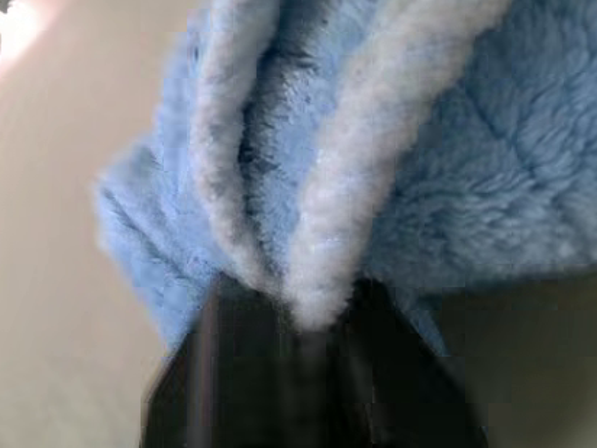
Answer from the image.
- How far back from the lens is the spot at [300, 247] in centimeters?
- 6.7 centimeters.
- What's the spatial distance between the spot at [367, 34] and the towel @ [464, 110] in centimeters?
- 1.5 centimeters.
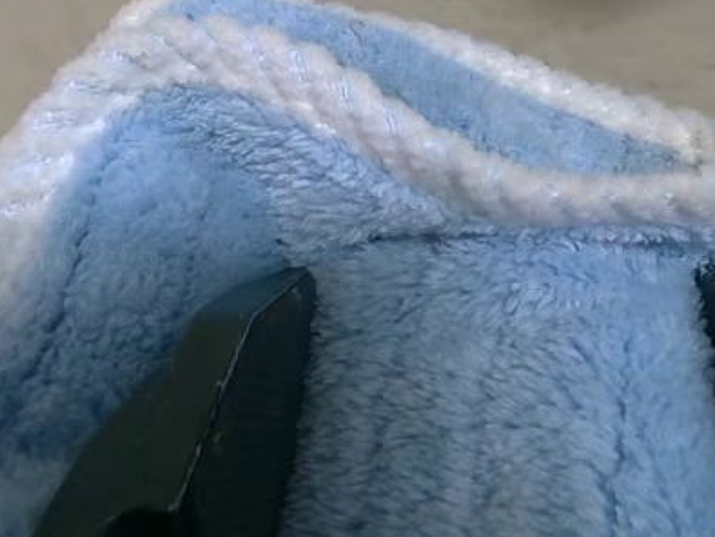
- How far back from the lens is the fluffy cloth @ [514, 407] in centimeters?
- 8.1 centimeters.
- What's the spatial distance between the spot at [133, 536] and the fluffy cloth @ [514, 407] in centimeters?
- 4.1 centimeters.
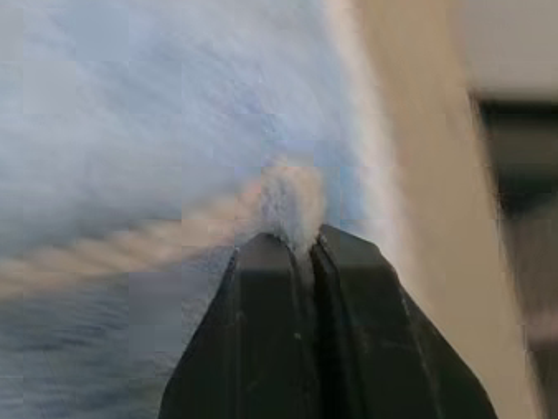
- How far back from the lens is the white-edged towel @ [38, 78] in centimeters?
- 14.4 centimeters.
- What's the spatial distance between the spot at [342, 393] and the white-edged towel @ [38, 78] in centimeters?
- 10.9 centimeters.
